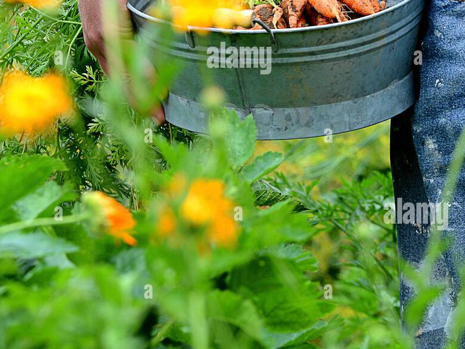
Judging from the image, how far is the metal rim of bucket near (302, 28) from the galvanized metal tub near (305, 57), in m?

~0.05 m.

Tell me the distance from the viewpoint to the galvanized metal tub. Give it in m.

~1.46 m.

